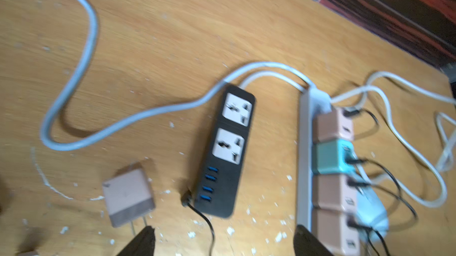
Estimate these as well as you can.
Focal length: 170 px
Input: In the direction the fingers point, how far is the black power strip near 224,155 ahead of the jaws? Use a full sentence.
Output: In the pointing direction, the distance still to close between the jaws and the black power strip near 224,155 is 0.112 meters.
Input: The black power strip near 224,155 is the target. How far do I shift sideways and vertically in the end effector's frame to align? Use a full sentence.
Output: To center the black power strip near 224,155 on the tool axis, the gripper moves 0.004 meters to the right and 0.022 meters down.
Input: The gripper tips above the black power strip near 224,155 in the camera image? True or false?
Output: False.
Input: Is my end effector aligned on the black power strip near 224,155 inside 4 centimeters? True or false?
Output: True.
